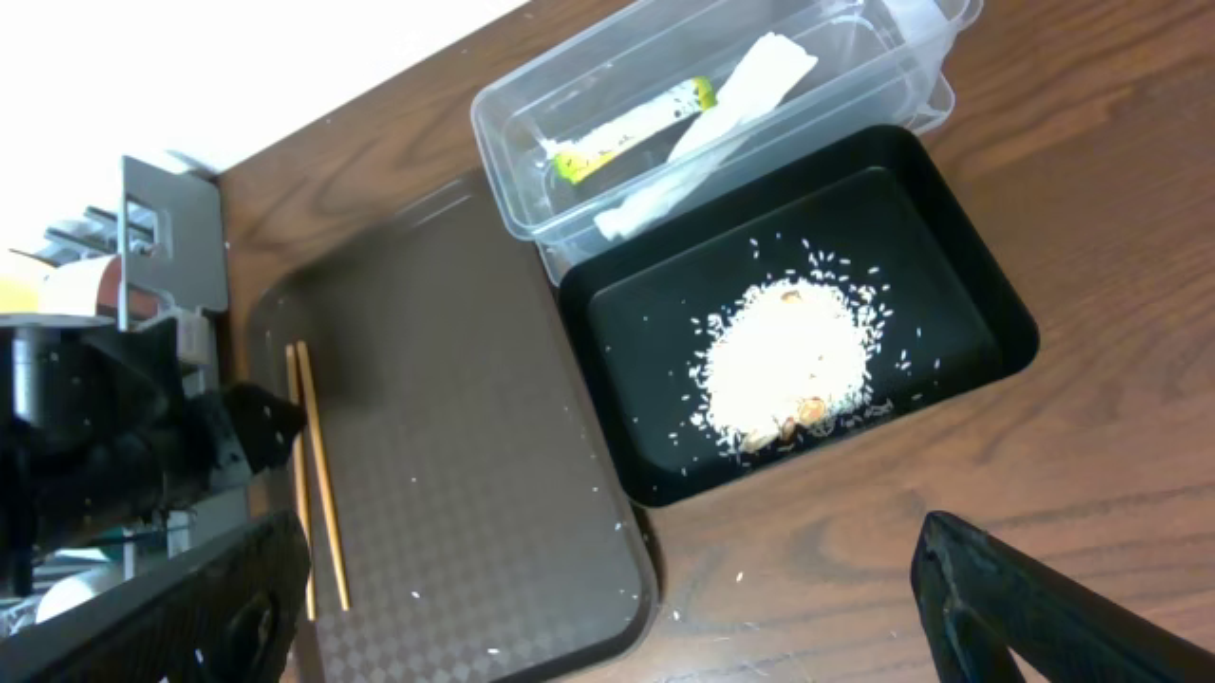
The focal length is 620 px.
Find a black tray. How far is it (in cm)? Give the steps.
Pixel: (859, 200)
Edge pixels: (589, 385), (979, 236)
Span in pixels = sqrt((979 - 589)**2 + (385 - 236)**2) = 417 px
Physical span ~ 28.0 cm
Depth = focal length * physical span / span in pixels = 620 * 28.0 / 417 = 41.6 cm
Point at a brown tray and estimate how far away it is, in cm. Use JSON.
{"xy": [504, 587], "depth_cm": 45.6}
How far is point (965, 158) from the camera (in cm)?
43.0
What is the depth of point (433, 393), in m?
0.517
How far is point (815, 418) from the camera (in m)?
0.416
